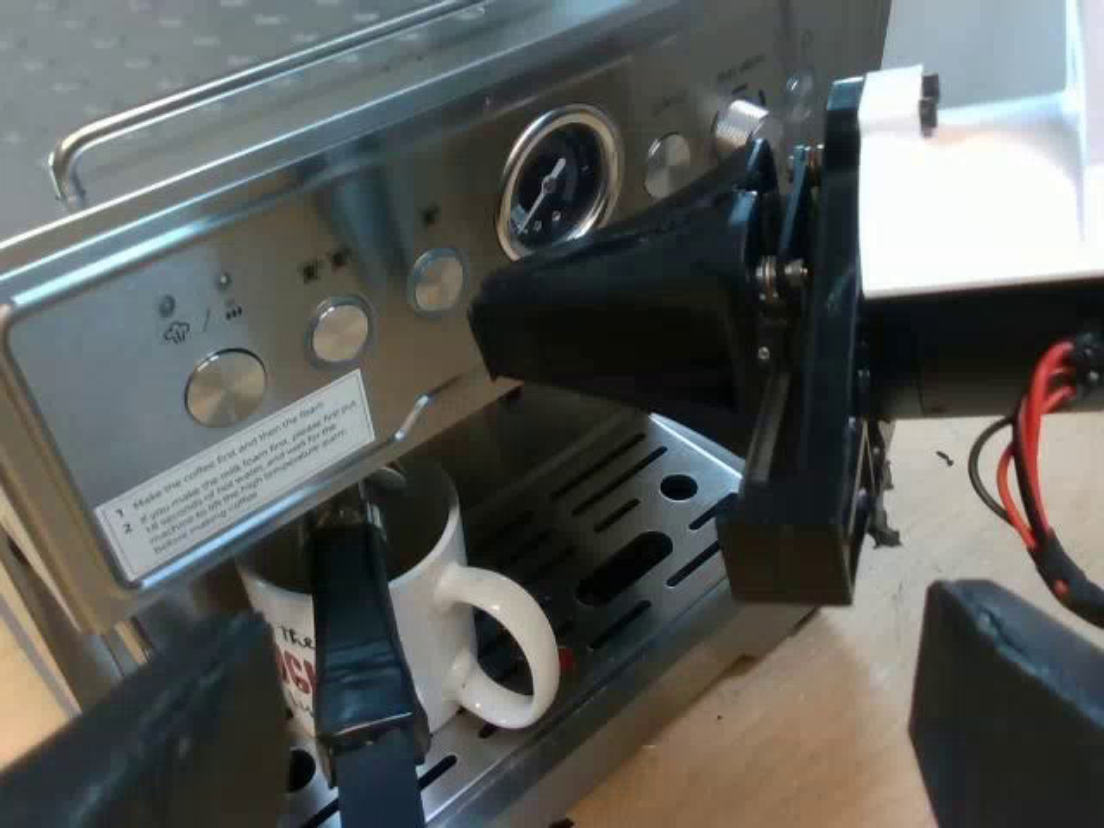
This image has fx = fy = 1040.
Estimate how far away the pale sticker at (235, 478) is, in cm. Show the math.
Actual size ≈ 6.8 cm
Edge pixels: (111, 546), (367, 406)
Size in pixels = √((367 - 111)² + (546 - 406)²) = 292 px
Depth = focal length · actual size / size in pixels = 1040 · 6.8 / 292 = 24.2 cm
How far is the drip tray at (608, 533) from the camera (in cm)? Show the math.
Actual size ≈ 13.2 cm
Edge pixels: (477, 509), (654, 729)
Size in pixels = √((654 - 477)² + (729 - 509)²) = 282 px
Depth = focal length · actual size / size in pixels = 1040 · 13.2 / 282 = 48.7 cm
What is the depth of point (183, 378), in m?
0.224
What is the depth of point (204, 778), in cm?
9.6
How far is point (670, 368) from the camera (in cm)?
21.6
